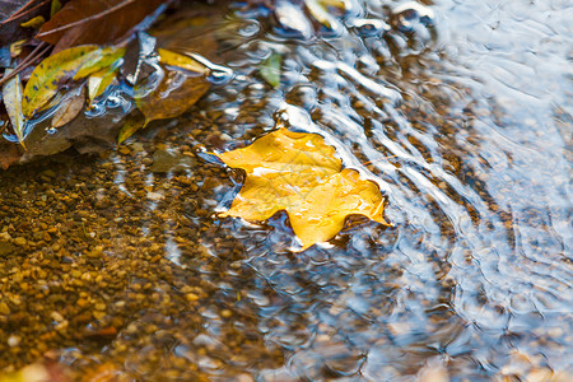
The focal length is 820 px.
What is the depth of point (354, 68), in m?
0.603
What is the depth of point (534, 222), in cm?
50.3
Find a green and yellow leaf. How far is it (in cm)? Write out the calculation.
Position in the image: (65, 71)
Opposite edges: (23, 101), (122, 49)
Apparent size = √((122 − 23)² + (101 − 49)²) = 112 px
True size ≈ 8.0 cm
Distance from the camera = focal length × true size / apparent size = 820 × 8.0 / 112 = 58.6 cm
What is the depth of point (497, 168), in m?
0.531
